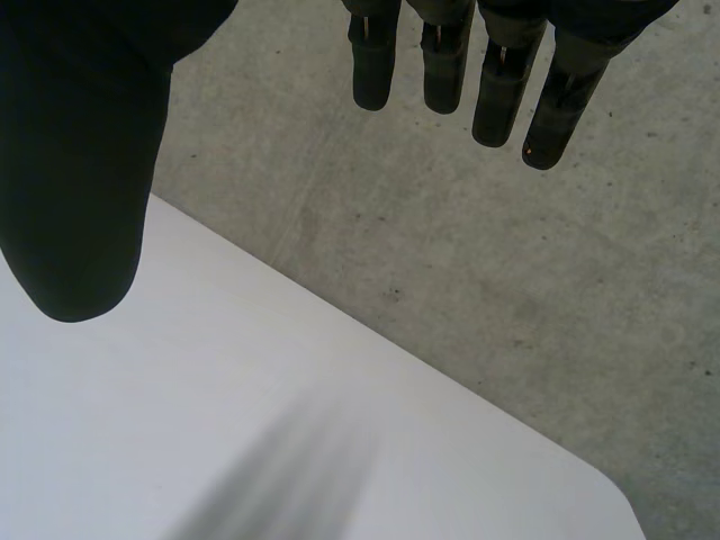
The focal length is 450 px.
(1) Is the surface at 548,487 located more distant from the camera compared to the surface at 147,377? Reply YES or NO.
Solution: YES
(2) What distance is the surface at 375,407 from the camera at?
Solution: roughly 0.530 metres
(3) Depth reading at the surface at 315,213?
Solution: roughly 0.729 metres
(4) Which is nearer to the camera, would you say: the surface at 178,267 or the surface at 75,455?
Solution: the surface at 75,455
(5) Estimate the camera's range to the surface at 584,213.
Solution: roughly 0.618 metres
